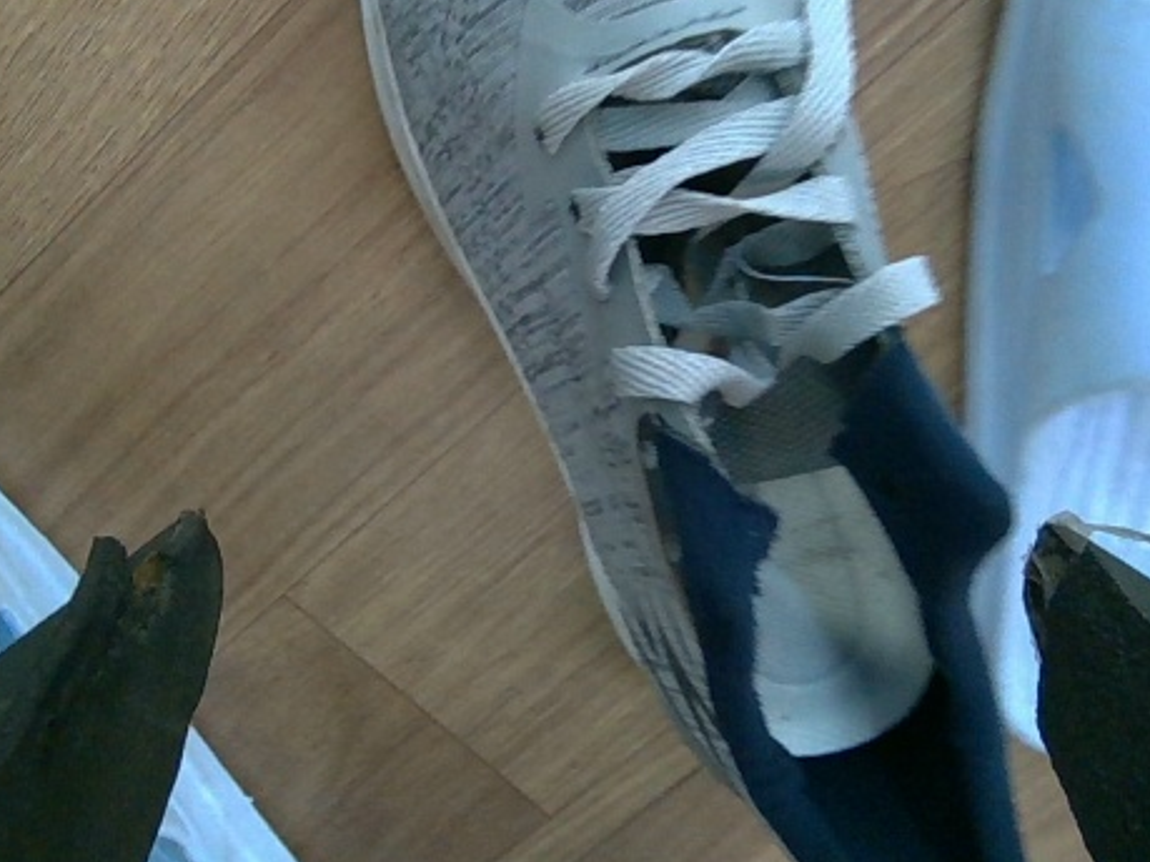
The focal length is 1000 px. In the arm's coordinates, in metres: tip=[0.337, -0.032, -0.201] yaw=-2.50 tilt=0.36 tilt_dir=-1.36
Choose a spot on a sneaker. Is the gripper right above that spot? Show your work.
Sneaker: pixel (610, 6)
Spot straight below the gripper: (464, 306)
Gap right in the image ≈ 0.015 m
Gap up in the image ≈ 0.062 m
Image right, in the arm's axes = (cos(yaw), sin(yaw)) = (cos(-2.50), sin(-2.50)) = (-0.801, -0.598)
Image up, in the arm's axes = (-sin(yaw), cos(yaw)) = (0.598, -0.801)
Move = gap right × image right + gap up × image up = 0.015 × (-0.801, -0.598) + 0.062 × (0.598, -0.801) = (0.025, -0.059) m
Goal = tip + move = (0.337, -0.032) + (0.025, -0.059) = (0.362, -0.091) m
Length of the move = √(0.025² + (-0.059)²) = 0.064 m
Lined up (within 0.02 m)? 0.064 ≥ 0.02, so no
